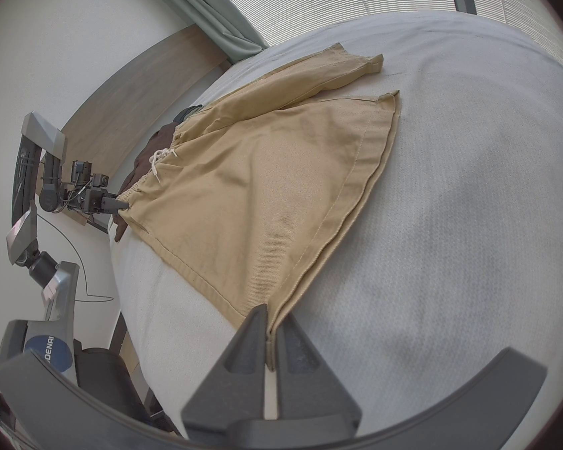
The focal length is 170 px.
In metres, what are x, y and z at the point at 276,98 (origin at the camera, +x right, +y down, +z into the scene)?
(-0.005, -0.170, 0.200)

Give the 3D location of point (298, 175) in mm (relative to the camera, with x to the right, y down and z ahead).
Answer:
(14, -39, 134)

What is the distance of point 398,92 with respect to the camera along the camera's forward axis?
129mm

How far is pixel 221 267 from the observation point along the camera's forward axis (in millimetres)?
134

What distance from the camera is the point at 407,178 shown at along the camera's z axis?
0.321ft

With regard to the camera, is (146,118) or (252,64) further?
(146,118)

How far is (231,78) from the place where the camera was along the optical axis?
610mm

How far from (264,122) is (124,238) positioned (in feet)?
1.461

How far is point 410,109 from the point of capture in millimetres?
117

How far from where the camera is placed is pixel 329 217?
0.344 feet

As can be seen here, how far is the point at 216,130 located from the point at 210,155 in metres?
0.062

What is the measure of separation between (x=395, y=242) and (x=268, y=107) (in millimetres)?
226

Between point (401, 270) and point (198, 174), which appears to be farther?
point (198, 174)

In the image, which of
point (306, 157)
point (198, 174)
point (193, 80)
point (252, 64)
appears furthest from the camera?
point (193, 80)

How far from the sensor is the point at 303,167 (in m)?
0.137

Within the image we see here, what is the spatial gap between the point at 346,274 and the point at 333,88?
221mm

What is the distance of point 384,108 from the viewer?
0.409 ft

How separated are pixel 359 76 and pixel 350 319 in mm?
259

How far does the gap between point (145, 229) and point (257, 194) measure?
8.62 inches

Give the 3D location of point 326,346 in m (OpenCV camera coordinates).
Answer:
(0.025, 0.064, 0.080)

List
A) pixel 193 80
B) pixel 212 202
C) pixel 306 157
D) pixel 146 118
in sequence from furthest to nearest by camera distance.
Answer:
pixel 193 80, pixel 146 118, pixel 212 202, pixel 306 157

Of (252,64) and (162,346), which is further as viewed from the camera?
(252,64)

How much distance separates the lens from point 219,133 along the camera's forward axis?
0.822 ft
